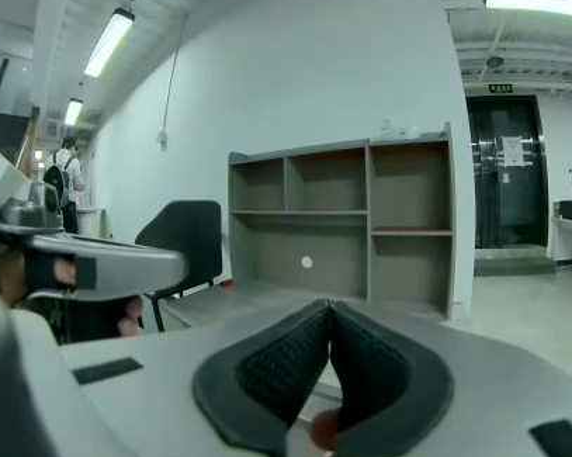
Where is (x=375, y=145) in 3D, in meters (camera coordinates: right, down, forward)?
(0.271, -0.256, 0.580)

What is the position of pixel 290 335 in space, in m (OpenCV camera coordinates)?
(0.000, 0.042, 0.082)

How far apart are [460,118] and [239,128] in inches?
40.51

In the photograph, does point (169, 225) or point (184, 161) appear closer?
point (169, 225)

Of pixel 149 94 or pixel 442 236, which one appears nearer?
pixel 442 236

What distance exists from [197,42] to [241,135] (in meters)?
1.123

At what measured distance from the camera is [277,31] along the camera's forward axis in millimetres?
881

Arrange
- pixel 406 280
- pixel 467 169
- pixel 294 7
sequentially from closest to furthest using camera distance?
pixel 467 169, pixel 406 280, pixel 294 7

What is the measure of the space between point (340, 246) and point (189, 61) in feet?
5.945

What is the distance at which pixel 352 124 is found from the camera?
726 mm

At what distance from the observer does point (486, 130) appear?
2.056m

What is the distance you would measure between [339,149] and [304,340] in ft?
2.172

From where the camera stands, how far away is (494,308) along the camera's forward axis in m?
1.399

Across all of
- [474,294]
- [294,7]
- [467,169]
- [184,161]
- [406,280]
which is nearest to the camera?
[467,169]

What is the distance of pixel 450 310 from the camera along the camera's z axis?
51.4 centimetres

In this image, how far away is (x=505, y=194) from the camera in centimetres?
205.2

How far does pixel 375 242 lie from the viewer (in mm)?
705

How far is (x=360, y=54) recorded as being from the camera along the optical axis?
0.660 metres

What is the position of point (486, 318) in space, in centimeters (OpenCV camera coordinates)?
(171.8, 89.0, 132.2)

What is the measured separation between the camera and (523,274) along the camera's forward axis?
5.701ft

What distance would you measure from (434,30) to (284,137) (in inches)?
31.10

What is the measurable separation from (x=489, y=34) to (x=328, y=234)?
8.758 ft

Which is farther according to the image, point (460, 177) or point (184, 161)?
point (184, 161)
